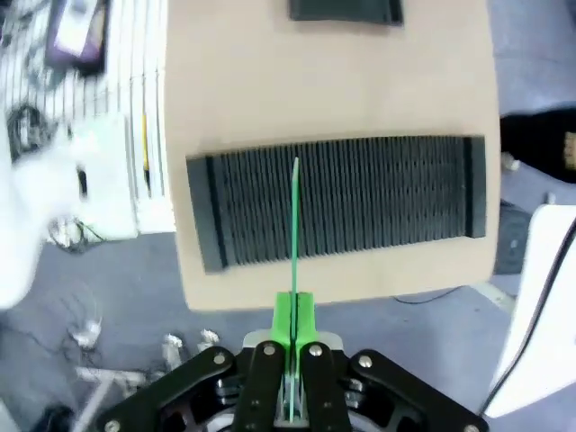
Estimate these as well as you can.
**Question:** Determine whether point 454,24 or point 534,340 is closer to the camera.
**Answer:** point 454,24

**Question:** Determine whether point 212,45 or point 78,297 is closer to the camera.
**Answer:** point 212,45

**Question:** Determine whether point 413,18 or point 478,368 is closer to the camera.
**Answer:** point 413,18

**Question:** What distance separates point 475,373 from the camera? (in mm)
**Answer:** 1709

**Question:** what's the real distance point 534,340 to point 475,373
(in mm)
**Answer:** 1403

**Question:** Distance of point 413,18 relative to point 78,297? (in mm)
**Answer:** 1882

